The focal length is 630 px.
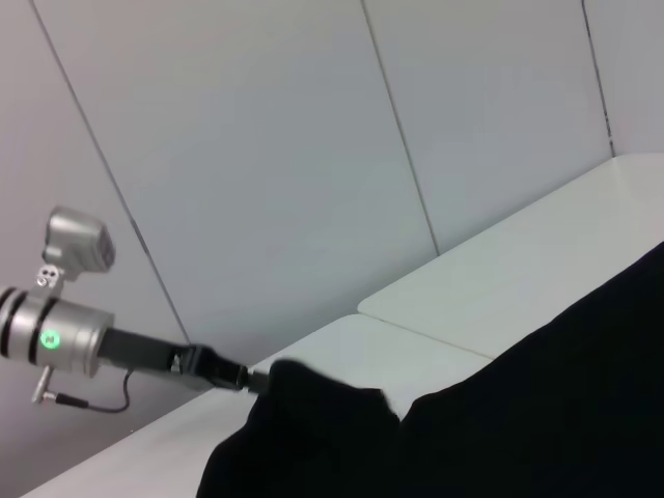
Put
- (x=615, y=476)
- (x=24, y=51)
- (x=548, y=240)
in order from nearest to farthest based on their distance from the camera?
1. (x=615, y=476)
2. (x=24, y=51)
3. (x=548, y=240)

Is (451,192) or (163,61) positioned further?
(451,192)

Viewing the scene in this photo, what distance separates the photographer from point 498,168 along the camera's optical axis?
98.4 centimetres

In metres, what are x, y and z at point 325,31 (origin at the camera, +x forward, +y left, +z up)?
(0.823, 0.016, 0.286)

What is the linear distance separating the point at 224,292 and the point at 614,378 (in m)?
0.49

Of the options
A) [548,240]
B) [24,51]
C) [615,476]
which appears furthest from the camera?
[548,240]

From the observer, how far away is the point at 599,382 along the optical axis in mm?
521

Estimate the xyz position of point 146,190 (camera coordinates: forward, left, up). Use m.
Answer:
(0.764, 0.231, 0.074)

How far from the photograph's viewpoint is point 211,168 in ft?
2.60

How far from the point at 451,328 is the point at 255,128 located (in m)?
0.35

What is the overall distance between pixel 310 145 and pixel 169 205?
0.662ft

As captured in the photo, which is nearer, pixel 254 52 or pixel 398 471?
pixel 398 471

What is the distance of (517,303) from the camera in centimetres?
71.3

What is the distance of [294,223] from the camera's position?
85.2 cm

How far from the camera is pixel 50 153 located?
712 millimetres

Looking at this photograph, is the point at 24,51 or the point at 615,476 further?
the point at 24,51

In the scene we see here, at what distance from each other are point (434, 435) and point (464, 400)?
4.9cm

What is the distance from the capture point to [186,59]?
2.479 feet

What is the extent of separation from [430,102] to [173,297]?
0.45m

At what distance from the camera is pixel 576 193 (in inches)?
38.78

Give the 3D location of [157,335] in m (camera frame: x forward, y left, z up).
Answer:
(0.802, 0.229, -0.108)

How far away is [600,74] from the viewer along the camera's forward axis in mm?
1029

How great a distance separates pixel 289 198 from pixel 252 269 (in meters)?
0.11
